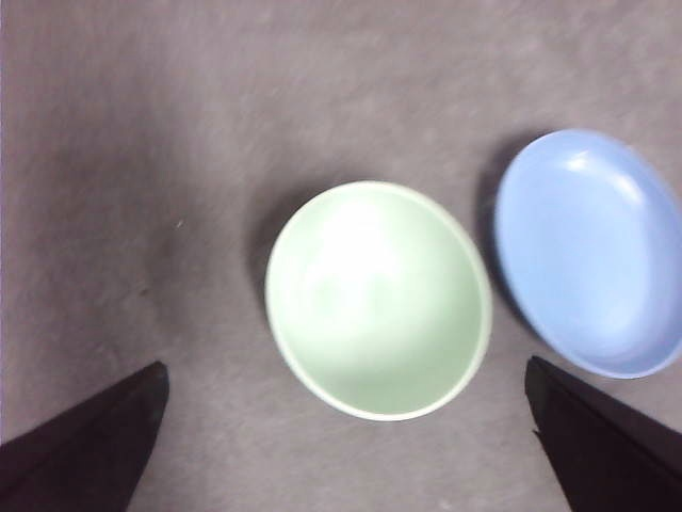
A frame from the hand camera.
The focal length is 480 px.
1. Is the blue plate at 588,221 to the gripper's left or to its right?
right
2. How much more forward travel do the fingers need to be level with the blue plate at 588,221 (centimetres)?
28.5
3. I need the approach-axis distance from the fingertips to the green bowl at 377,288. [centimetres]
19.9
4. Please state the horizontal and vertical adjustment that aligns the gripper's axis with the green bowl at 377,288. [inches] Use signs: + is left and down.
-0.7, 2.6
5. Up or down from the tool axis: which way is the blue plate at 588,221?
down
